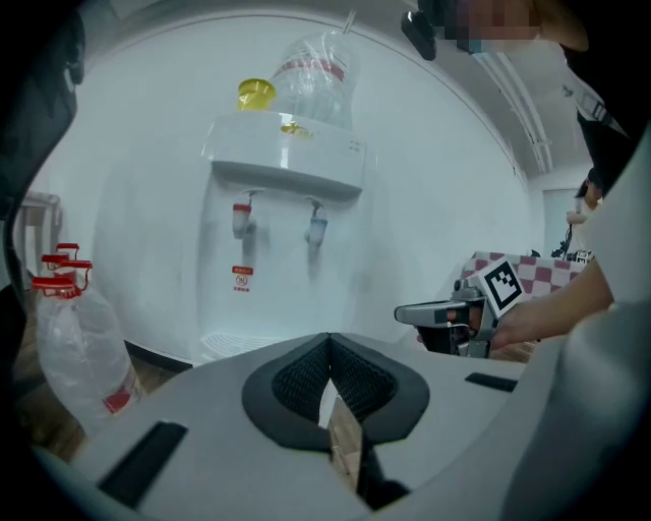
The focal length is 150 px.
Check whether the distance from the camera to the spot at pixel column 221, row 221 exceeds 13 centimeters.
yes
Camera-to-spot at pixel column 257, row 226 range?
Maybe 23.2 centimeters.
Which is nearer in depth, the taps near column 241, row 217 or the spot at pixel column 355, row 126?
The taps near column 241, row 217 are closer to the camera.
